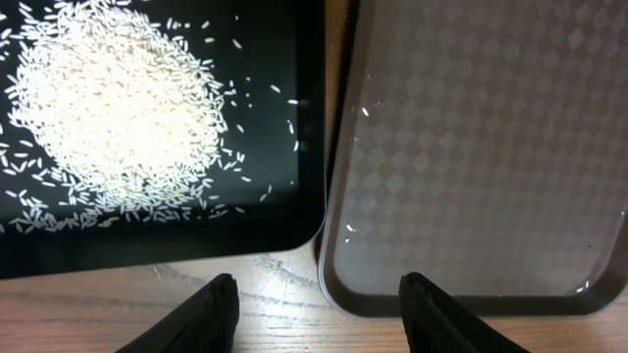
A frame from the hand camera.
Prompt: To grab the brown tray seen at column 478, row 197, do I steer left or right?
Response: right

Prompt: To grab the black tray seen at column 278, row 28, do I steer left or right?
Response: left

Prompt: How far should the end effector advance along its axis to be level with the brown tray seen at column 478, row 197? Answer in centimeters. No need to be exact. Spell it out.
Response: fifteen centimetres

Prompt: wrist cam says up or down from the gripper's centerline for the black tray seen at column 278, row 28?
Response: up

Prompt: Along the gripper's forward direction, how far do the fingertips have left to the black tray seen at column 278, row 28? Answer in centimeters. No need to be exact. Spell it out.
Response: fifteen centimetres

